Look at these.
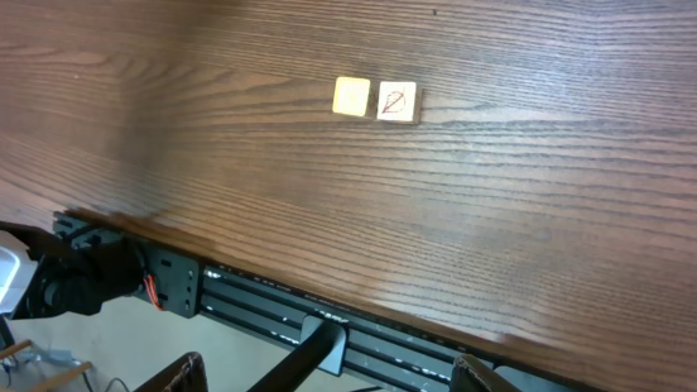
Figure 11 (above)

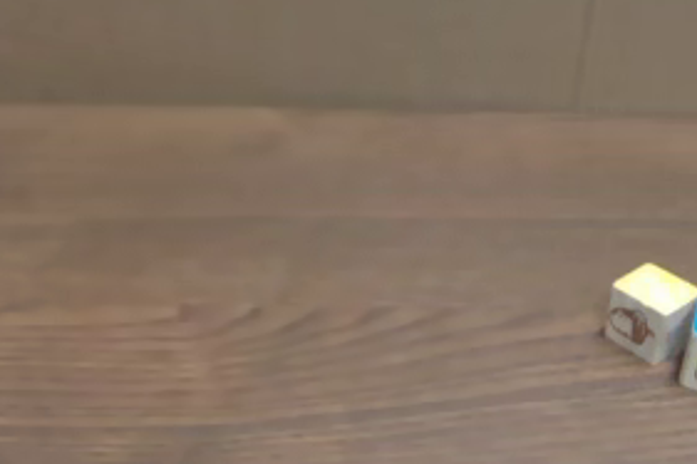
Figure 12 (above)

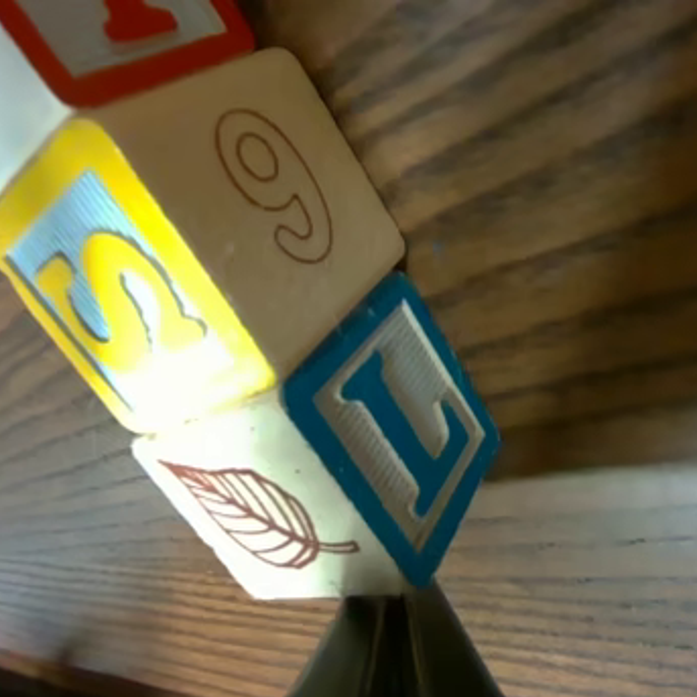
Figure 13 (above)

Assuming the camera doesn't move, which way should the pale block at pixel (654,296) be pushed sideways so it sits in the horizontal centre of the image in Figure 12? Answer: left
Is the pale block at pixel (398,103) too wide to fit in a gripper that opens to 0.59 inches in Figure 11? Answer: yes
